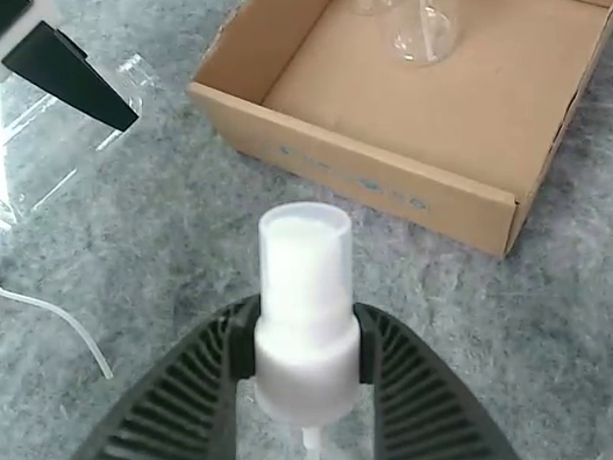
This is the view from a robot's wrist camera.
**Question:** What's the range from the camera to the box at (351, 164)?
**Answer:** around 21.7 cm

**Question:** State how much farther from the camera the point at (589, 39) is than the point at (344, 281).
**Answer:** around 14.7 cm

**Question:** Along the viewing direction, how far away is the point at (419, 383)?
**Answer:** around 10.1 cm

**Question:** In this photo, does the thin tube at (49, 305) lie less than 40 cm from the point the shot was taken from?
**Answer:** yes

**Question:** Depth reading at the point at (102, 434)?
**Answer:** around 8.8 cm

